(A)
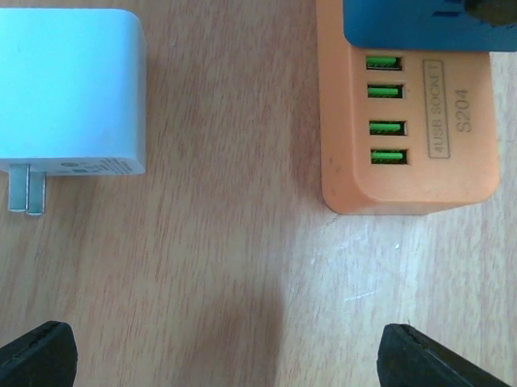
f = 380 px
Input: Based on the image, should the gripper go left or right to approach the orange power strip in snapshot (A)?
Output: right
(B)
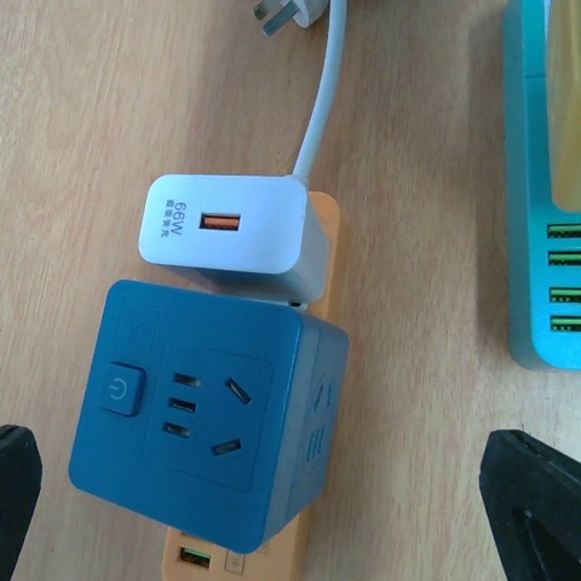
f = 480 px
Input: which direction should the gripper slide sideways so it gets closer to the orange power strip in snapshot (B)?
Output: left
